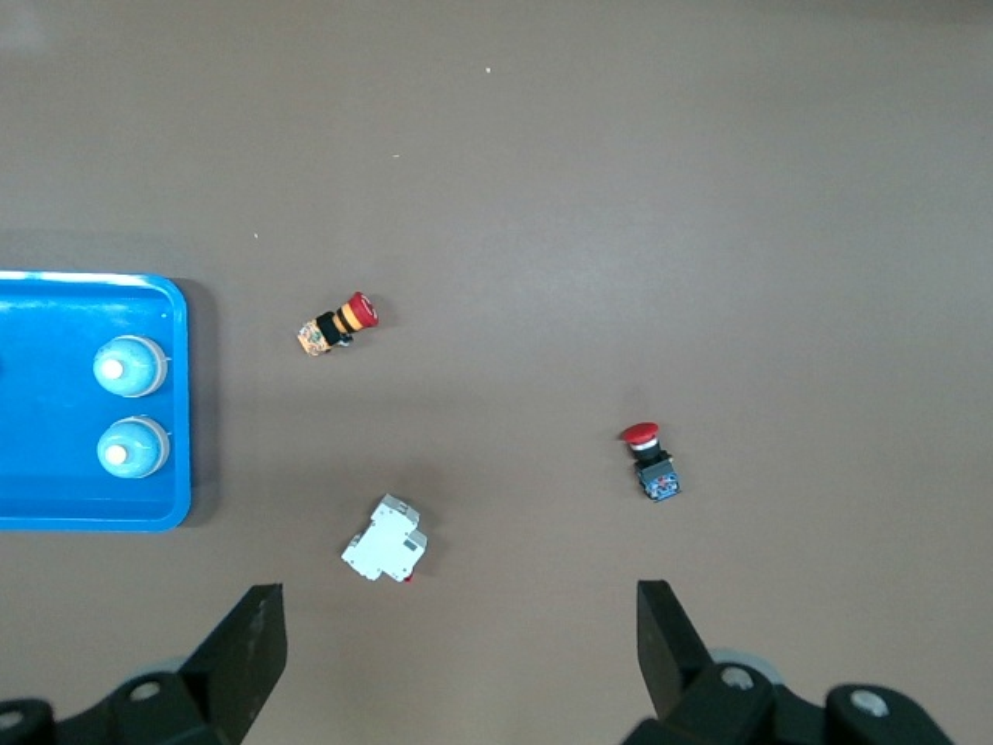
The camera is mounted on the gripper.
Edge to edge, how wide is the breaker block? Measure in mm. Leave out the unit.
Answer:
64
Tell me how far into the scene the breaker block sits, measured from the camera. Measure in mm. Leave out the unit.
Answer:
616
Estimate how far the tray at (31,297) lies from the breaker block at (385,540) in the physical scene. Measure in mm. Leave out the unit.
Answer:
446
